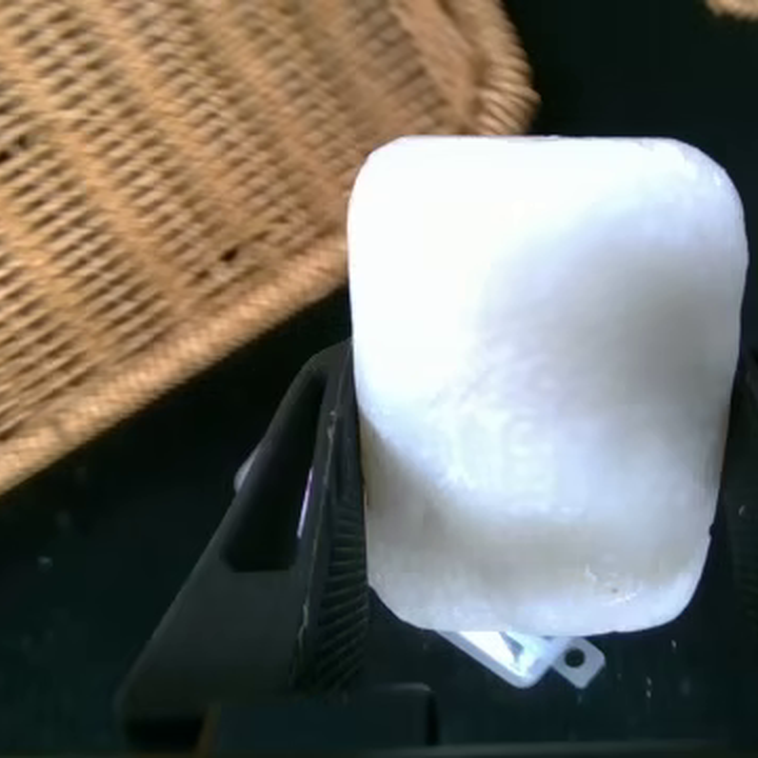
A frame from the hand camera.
**Question:** Width across the rounded white soap-like block at <548, 251>, please. Give it in centimetres.
**Answer:** Maybe 6.0 cm.

**Question:** Need depth of the rounded white soap-like block at <548, 251> from the camera. Give it in centimetres.
**Answer:** About 9.9 cm.

